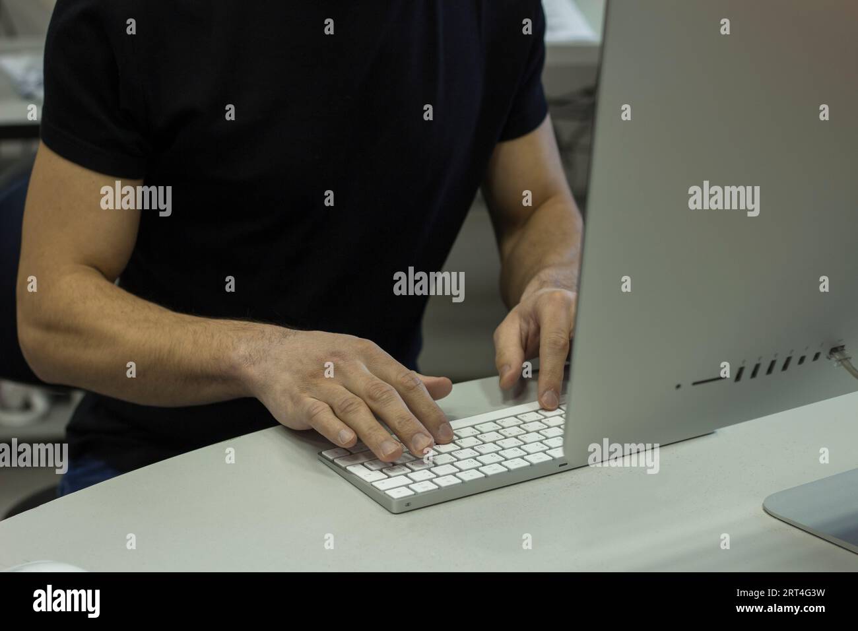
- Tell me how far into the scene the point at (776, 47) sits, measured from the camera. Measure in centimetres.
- The depth is 95.8 cm.
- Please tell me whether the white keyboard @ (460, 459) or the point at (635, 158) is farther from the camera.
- That would be the white keyboard @ (460, 459).
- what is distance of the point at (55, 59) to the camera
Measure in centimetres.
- Looks like 135.3 cm.
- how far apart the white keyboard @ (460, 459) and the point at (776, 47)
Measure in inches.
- Approximately 16.0 in.
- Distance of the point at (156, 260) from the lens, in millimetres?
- That's 1494 mm.
